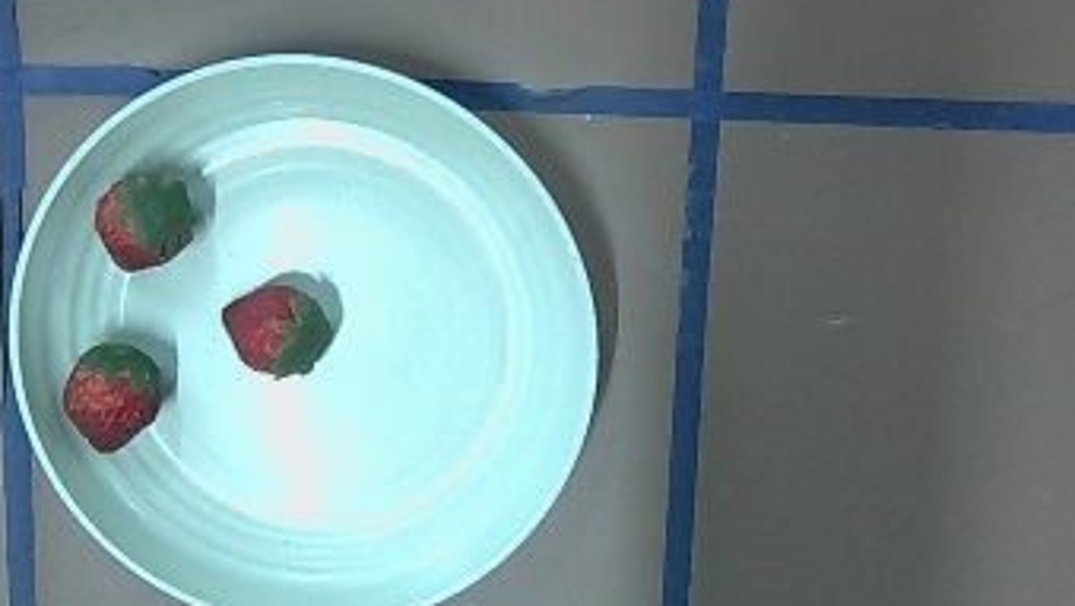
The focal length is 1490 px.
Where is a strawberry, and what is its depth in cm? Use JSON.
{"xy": [115, 385], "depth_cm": 48.7}
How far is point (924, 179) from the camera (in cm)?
50.3
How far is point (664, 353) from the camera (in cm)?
51.7
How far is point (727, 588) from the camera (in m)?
0.533
